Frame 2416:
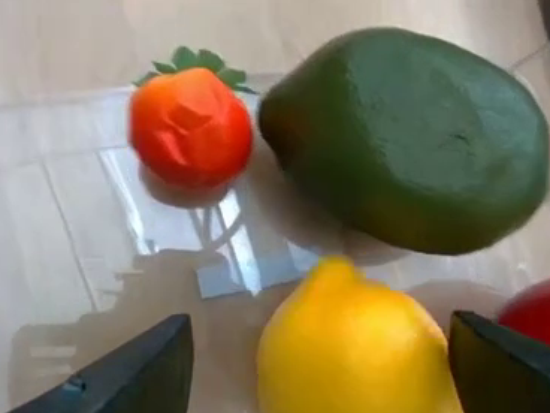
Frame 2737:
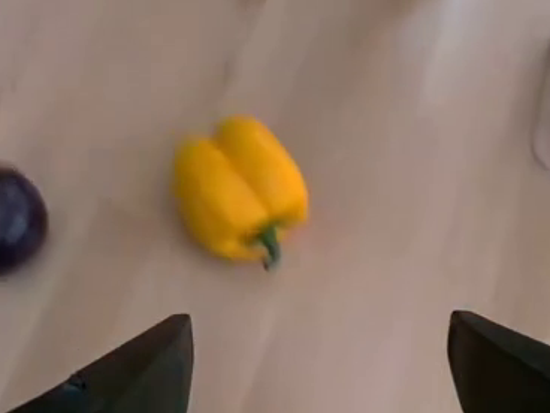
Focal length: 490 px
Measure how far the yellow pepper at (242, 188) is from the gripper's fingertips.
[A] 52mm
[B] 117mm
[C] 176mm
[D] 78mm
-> C
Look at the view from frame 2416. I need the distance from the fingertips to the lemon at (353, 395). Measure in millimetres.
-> 14mm
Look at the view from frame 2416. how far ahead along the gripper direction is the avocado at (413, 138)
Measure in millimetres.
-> 18mm
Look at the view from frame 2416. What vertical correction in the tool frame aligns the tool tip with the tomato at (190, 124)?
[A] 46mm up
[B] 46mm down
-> A
